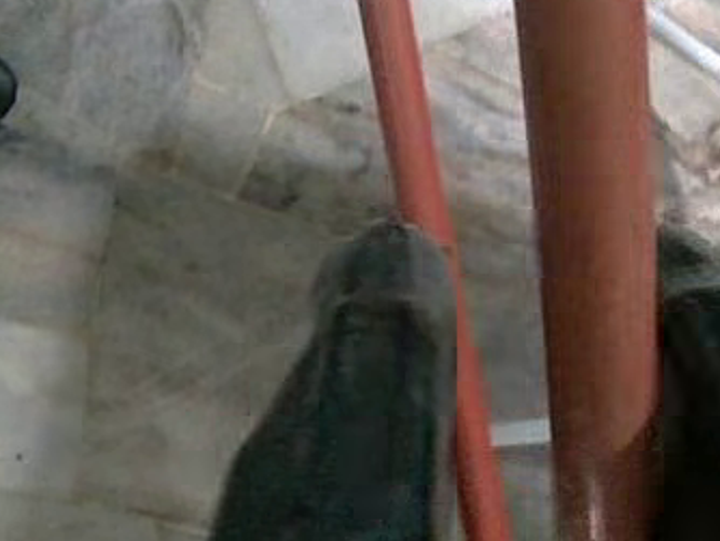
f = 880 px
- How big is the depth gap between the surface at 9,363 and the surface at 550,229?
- about 0.750 m
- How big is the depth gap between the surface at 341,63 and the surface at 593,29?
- about 0.760 m
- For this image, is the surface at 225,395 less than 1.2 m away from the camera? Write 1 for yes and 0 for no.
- 1
